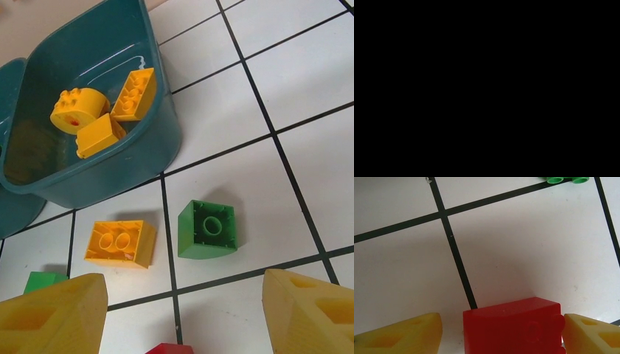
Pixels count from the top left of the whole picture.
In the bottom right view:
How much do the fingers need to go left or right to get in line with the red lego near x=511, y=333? Right 0.4 cm.
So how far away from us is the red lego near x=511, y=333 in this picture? 7.9 cm.
